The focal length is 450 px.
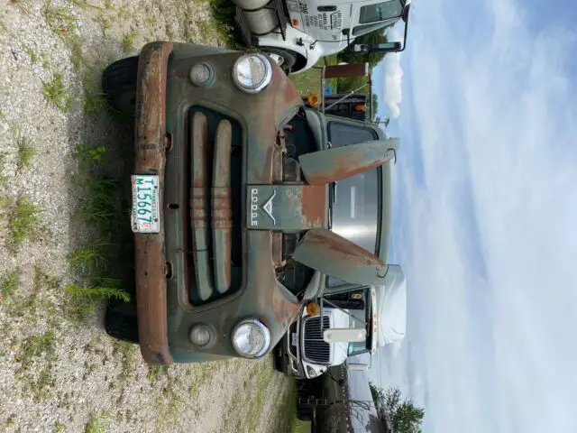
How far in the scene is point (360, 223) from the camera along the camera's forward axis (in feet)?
12.4

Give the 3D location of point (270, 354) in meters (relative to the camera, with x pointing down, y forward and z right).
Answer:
(2.97, 9.69, -0.38)

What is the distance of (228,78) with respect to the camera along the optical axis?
10.1ft

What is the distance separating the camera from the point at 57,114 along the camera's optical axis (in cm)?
317

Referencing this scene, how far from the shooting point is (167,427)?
4.64 meters

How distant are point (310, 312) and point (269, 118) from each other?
1.96 metres

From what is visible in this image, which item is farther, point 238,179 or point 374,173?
point 374,173

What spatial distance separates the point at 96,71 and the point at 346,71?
6.44 metres

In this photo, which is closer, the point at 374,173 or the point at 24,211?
the point at 24,211

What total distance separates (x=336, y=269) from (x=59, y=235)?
1.98m

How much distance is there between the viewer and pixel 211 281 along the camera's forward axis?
311 centimetres

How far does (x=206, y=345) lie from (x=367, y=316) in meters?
4.95

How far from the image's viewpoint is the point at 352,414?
35.7 ft

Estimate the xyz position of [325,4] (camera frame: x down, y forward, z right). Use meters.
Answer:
(-2.73, 5.84, 0.47)

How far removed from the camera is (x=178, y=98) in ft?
10.0

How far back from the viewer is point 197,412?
17.6 ft

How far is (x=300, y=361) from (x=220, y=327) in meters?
6.13

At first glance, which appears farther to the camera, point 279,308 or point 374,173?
point 374,173

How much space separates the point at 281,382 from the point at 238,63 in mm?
8862

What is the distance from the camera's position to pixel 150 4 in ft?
15.0

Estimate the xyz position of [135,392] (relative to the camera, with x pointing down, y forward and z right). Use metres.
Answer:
(1.61, 4.13, -1.40)
